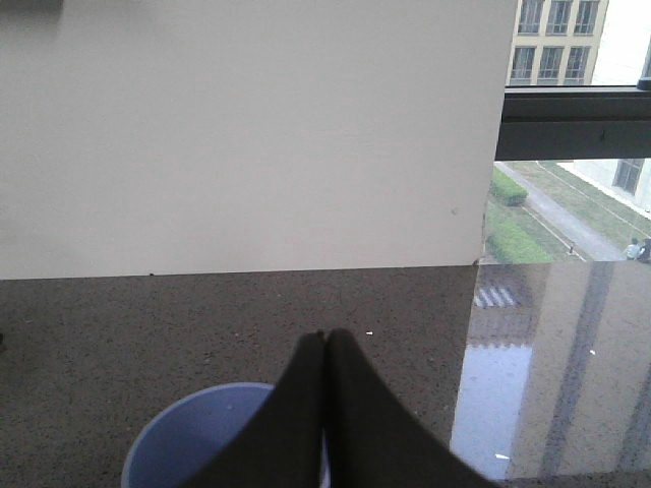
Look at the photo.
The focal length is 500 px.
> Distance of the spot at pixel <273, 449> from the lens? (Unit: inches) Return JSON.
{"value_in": 2.7}
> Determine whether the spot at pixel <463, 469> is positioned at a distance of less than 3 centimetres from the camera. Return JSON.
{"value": false}
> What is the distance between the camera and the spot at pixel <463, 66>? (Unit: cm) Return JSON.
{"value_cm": 47.7}
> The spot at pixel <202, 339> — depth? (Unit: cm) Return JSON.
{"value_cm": 44.3}
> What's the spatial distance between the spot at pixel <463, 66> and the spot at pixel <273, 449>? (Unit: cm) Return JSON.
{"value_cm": 47.0}
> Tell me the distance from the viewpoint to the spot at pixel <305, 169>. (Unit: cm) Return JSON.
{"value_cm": 52.2}
